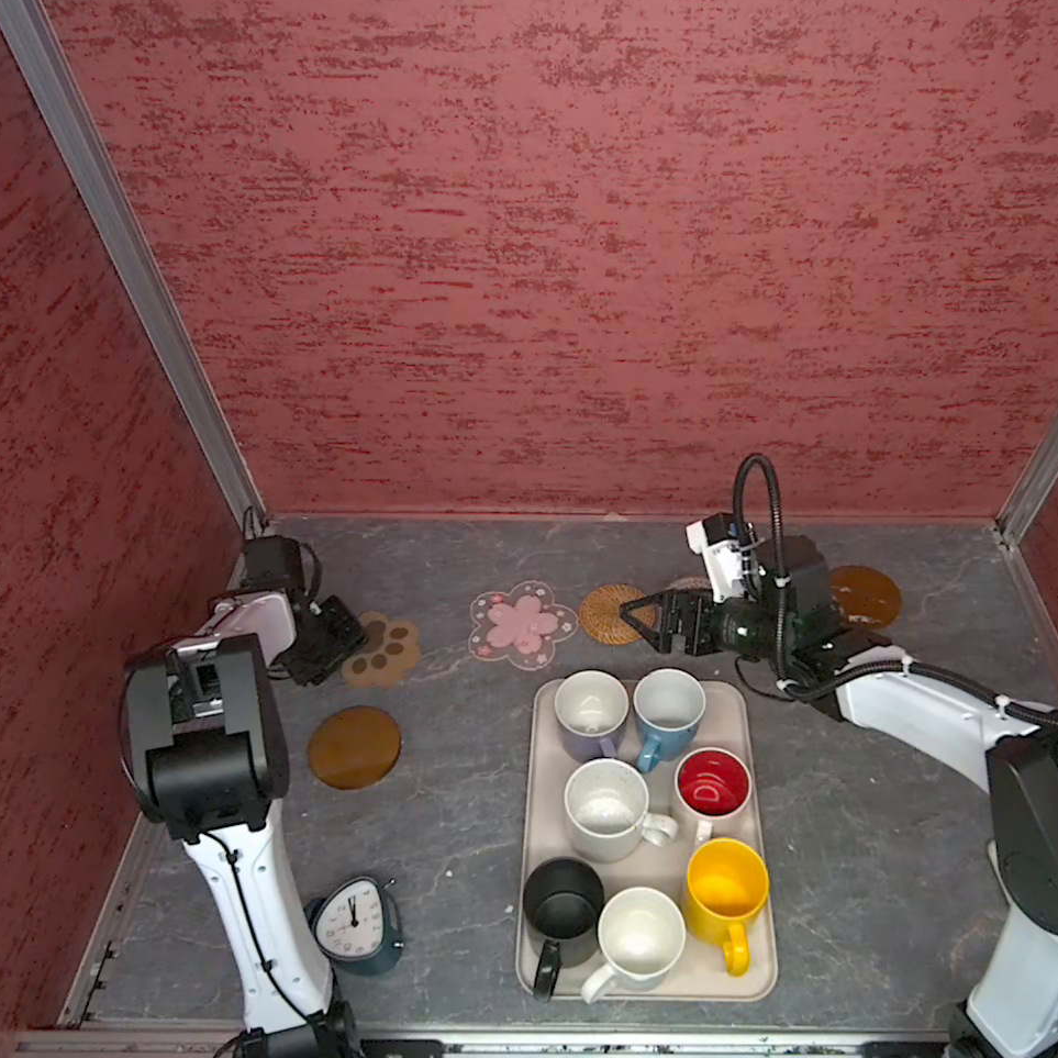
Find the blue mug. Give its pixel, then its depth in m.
(670, 704), 0.957 m
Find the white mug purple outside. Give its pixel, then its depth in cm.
(591, 706), 98.9 cm
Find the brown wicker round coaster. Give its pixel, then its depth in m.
(601, 616), 1.114 m
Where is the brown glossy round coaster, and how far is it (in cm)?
(864, 594), 113.6 cm
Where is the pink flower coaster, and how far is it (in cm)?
(522, 625), 111.3 cm
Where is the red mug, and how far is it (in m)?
(713, 782), 0.934 m
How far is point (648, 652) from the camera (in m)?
1.087
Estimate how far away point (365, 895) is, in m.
0.832
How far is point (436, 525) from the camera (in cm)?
124.0
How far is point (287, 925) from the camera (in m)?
0.627
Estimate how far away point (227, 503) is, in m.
1.223
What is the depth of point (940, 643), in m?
1.099
